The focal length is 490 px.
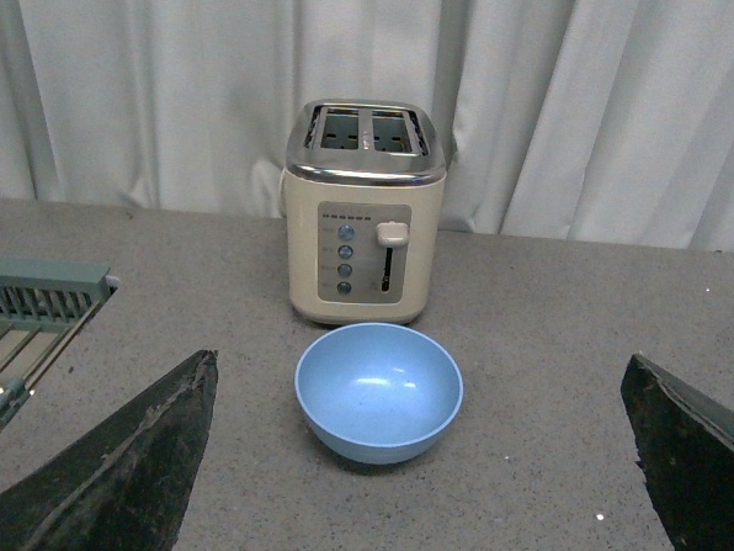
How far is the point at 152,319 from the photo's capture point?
522 mm

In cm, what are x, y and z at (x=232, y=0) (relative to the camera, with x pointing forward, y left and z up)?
(58.8, 16.2, 33.0)

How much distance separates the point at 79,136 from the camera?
68.7 cm

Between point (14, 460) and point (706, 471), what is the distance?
0.454m

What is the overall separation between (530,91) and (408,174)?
0.968ft

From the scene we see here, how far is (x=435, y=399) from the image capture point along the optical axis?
1.366 feet

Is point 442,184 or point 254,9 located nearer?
point 442,184

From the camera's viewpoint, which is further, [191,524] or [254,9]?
[254,9]

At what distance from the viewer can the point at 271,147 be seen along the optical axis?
689 mm

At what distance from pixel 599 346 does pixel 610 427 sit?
117 mm

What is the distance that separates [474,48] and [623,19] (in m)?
0.170

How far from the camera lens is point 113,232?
0.680 m

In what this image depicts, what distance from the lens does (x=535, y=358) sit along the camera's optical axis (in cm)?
50.6

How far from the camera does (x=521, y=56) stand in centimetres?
59.1

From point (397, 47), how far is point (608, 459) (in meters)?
0.492

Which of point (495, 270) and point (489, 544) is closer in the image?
point (489, 544)

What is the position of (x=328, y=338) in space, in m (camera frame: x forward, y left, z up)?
(0.430, 0.034, -0.055)

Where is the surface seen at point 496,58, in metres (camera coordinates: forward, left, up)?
(0.577, -0.153, 0.255)

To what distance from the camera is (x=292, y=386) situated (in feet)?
1.495

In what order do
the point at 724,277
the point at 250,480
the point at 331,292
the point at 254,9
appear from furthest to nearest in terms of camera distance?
1. the point at 724,277
2. the point at 254,9
3. the point at 331,292
4. the point at 250,480

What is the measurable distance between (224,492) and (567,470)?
0.269 metres

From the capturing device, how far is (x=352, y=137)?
0.535m

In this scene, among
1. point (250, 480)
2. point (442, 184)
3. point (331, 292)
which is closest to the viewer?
point (250, 480)
